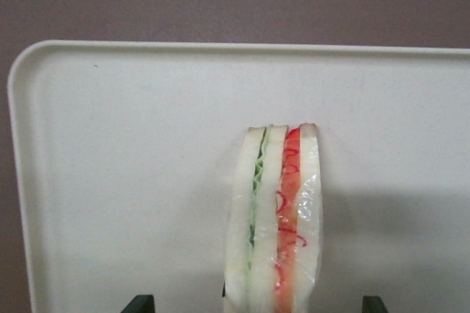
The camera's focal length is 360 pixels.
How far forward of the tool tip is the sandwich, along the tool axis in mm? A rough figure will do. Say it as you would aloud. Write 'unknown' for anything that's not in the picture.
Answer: seven millimetres
